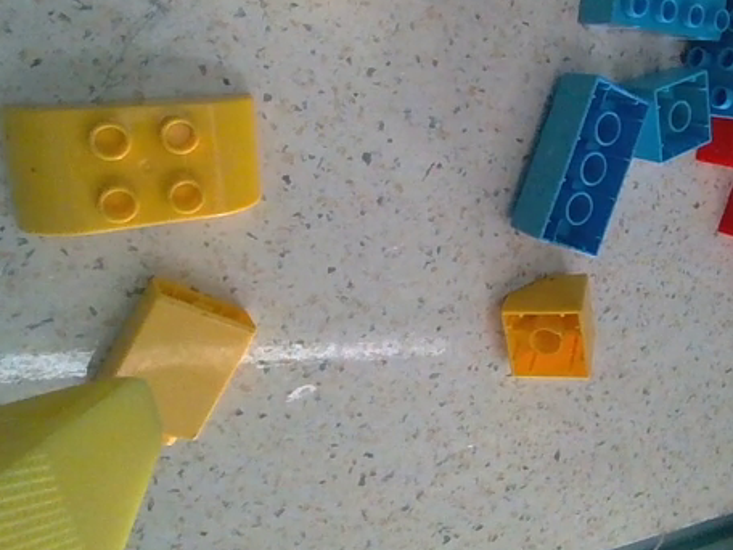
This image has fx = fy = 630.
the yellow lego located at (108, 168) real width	3.1 cm
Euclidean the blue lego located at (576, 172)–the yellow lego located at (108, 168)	15.3 cm
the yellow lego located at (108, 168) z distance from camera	15.5 cm
